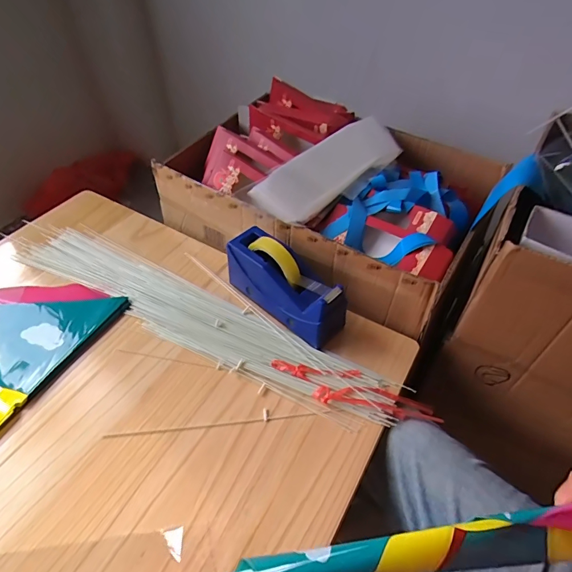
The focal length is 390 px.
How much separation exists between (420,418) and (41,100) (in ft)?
5.528

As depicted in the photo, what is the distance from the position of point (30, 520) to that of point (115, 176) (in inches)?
62.09

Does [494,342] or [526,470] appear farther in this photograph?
[526,470]

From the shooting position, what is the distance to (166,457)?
1.617 ft

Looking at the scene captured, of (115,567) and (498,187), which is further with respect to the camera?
(498,187)

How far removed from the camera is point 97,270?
0.703 m

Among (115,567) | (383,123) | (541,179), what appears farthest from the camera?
(383,123)

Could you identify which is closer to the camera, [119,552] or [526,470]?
[119,552]

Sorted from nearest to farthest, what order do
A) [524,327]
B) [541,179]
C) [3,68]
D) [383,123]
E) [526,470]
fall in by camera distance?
[524,327]
[541,179]
[526,470]
[383,123]
[3,68]

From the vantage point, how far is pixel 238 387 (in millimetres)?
550

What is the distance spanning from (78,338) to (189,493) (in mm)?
292

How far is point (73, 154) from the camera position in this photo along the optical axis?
5.329ft

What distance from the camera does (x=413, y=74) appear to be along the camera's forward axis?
1.931 ft

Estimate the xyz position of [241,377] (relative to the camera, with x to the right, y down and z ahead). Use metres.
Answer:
(-0.064, 0.130, 0.557)

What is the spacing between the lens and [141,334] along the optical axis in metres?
0.613

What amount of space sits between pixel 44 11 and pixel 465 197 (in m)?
1.662

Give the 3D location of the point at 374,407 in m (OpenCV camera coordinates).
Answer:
(0.119, 0.162, 0.525)

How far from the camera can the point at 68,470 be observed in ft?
1.572

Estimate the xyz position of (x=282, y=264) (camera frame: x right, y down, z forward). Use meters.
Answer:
(-0.005, -0.032, 0.577)

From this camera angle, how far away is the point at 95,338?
2.003 ft

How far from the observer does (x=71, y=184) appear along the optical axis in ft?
5.398

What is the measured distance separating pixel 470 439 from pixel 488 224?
45.0cm

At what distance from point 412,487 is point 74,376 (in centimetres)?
48.1
